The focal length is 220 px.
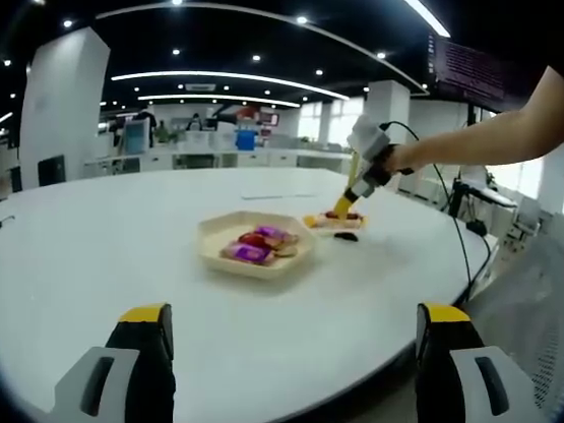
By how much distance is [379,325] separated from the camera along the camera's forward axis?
0.213m

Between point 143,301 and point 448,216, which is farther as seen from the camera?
point 448,216

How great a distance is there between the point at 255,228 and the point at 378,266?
0.239 meters

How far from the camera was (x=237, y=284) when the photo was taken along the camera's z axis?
278mm

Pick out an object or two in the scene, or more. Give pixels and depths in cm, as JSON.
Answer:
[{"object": "cream tray", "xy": [256, 242], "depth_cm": 34.6}]

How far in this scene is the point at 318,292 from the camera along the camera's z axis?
276 millimetres

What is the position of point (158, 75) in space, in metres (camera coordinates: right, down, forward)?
(-3.201, -3.422, 3.965)

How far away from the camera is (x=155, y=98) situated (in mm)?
4884

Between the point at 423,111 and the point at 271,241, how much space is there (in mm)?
5274

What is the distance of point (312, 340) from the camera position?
0.646 feet

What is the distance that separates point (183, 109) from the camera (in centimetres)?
515.8

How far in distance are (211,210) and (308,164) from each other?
9.852 feet

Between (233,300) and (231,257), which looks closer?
(233,300)

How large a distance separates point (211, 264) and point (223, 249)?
4.5cm

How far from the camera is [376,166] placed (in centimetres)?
35.5

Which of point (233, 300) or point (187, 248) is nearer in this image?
point (233, 300)

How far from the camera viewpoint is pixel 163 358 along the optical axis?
6.3 centimetres

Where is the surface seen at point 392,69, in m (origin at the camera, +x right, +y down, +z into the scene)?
(1.997, -2.629, 2.926)
